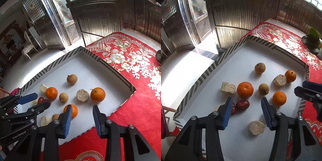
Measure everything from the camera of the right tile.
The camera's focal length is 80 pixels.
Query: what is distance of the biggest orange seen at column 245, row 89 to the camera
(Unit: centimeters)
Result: It's about 14.4 centimeters away.
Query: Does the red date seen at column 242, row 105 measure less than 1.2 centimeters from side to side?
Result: No
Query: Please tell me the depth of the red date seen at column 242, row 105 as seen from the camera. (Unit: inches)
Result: That's 5.5 inches.
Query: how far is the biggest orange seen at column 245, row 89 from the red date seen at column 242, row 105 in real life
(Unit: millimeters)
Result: They're about 31 millimeters apart.
